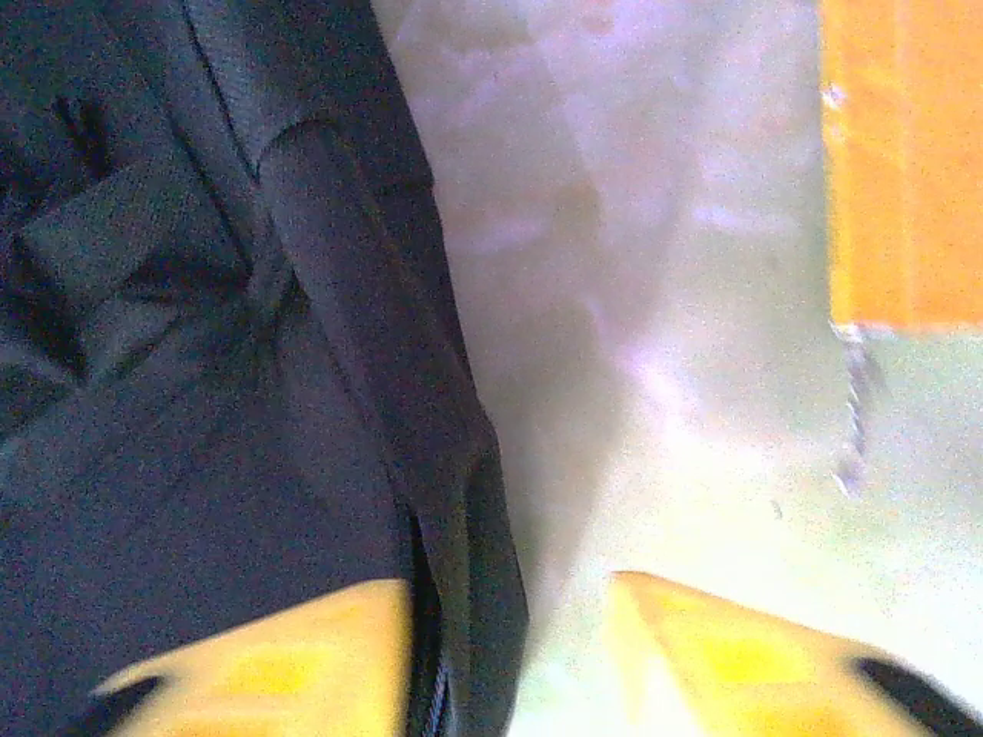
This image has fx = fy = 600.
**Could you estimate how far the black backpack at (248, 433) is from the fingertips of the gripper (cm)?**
12.4 centimeters.

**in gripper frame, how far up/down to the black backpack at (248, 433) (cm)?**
Down 2.4 centimeters.

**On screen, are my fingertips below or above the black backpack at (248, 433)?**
Below.

